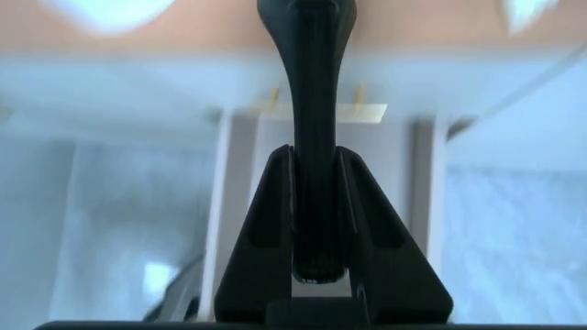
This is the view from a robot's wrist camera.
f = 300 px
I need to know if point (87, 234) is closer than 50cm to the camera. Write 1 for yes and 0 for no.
0

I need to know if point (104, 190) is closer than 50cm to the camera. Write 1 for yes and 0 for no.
0

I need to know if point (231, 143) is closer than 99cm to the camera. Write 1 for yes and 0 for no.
1

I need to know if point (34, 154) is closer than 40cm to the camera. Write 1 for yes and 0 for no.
0

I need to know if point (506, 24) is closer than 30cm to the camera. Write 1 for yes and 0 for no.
1

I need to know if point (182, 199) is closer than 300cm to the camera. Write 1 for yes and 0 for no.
1

